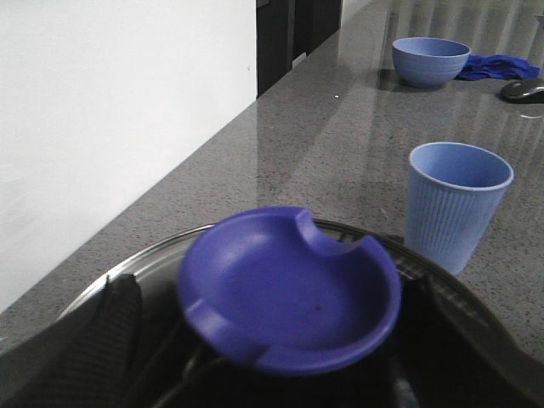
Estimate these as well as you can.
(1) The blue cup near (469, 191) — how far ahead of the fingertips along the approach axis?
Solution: 20.2 centimetres.
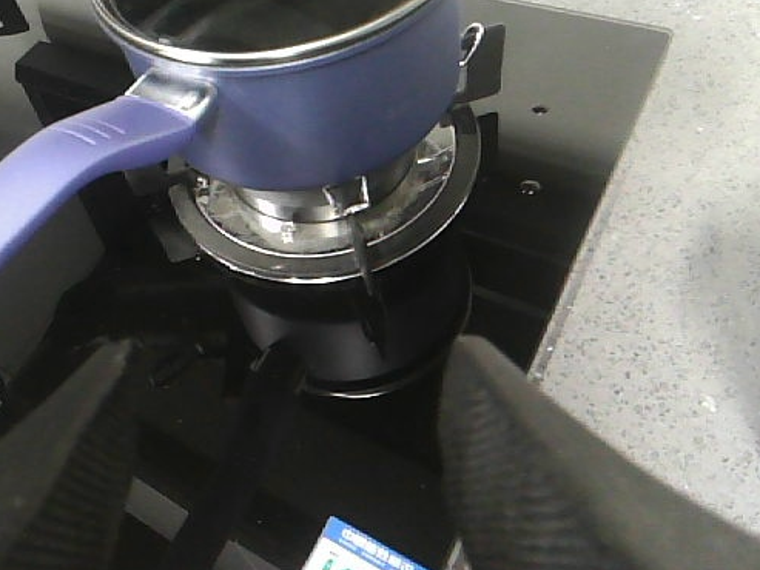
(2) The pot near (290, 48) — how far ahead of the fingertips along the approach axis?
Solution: 17.9 centimetres.
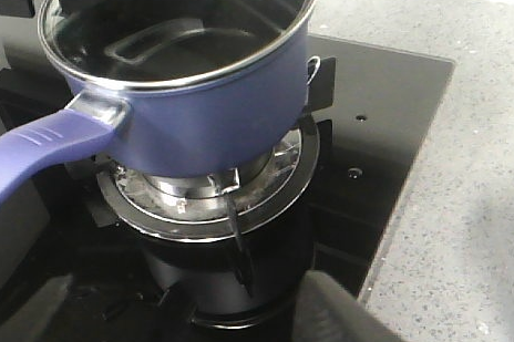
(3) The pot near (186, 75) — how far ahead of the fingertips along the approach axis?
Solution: 18.9 centimetres.
